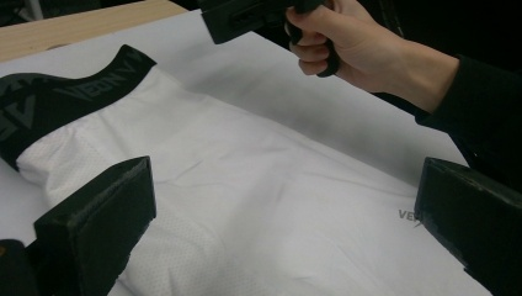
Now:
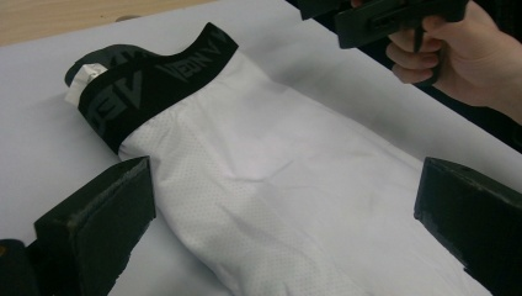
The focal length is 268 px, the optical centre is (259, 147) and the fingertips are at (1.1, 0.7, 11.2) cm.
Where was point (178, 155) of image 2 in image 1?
[74, 166]
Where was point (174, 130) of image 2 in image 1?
[68, 144]
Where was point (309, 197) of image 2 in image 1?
[214, 193]
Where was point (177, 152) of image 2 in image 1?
[73, 163]
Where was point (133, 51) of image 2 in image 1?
[32, 78]
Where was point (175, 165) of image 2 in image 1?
[69, 175]
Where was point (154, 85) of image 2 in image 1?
[49, 106]
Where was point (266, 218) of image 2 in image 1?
[165, 215]
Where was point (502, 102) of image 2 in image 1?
[393, 87]
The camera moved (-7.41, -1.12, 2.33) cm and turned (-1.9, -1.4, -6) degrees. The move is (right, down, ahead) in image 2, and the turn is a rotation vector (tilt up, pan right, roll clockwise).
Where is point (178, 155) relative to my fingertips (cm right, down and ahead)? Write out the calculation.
In image 1: (74, 166)
Lens distortion: small
Without the rotation = (74, 166) rotated by (1.9, 1.4, 6) degrees = (83, 138)
Parallax in x = 83 - 178 = -95 px
Pixels from centre = 83 - 259 = -176 px
Depth = (focal length · move right - pixels from centre · move ahead) / parallax = (268 · (-7.41) - (-176) · 2.33) / (-95) = (-1985.88 - (-410.08)) / (-95) = -1575.8 / (-95) = 16.6 cm
Right of the camera = (x - centre x) · depth / focal length = (178 - 259) · 16.6 / 268 = -5.0 cm
Down from the camera = (y - centre y) · depth / focal length = (155 - 147) · 16.6 / 268 = 0.5 cm
Offset = (right, down, depth) - fingertips = (-5.0, 0.5, 16.6) - (1.1, 0.7, 11.2) = (-6.1, -0.2, 5.4) cm
Between the fingers? no
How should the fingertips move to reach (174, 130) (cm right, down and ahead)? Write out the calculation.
In image 1: (68, 144)
Lens distortion: small
Without the rotation = (68, 144) rotated by (1.9, 1.4, 6) degrees = (79, 116)
Parallax in x = 79 - 174 = -95 px
Pixels from centre = 79 - 259 = -180 px
Depth = (focal length · move right - pixels from centre · move ahead) / parallax = (268 · (-7.41) - (-180) · 2.33) / (-95) = (-1985.88 - (-419.4)) / (-95) = -1566.48 / (-95) = 16.5 cm
Right of the camera = (x - centre x) · depth / focal length = (174 - 259) · 16.5 / 268 = -5.2 cm
Down from the camera = (y - centre y) · depth / focal length = (130 - 147) · 16.5 / 268 = -1.0 cm
Offset = (right, down, depth) - fingertips = (-5.2, -1.0, 16.5) - (1.1, 0.7, 11.2) = (-6.3, -1.7, 5.3) cm
Between the fingers? no
